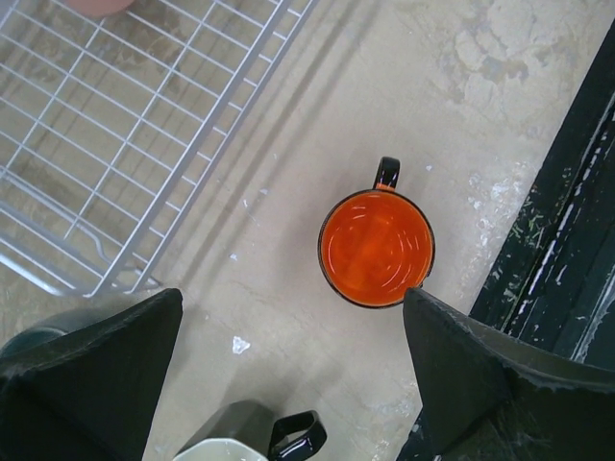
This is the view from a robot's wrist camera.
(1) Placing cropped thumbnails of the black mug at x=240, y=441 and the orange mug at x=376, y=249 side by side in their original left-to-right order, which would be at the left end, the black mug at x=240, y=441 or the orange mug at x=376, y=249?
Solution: the black mug
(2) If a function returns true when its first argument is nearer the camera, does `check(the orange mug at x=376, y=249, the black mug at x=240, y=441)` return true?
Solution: no
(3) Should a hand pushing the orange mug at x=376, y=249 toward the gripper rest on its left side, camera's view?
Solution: no
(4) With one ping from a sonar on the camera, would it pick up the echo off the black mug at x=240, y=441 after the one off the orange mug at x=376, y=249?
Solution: no
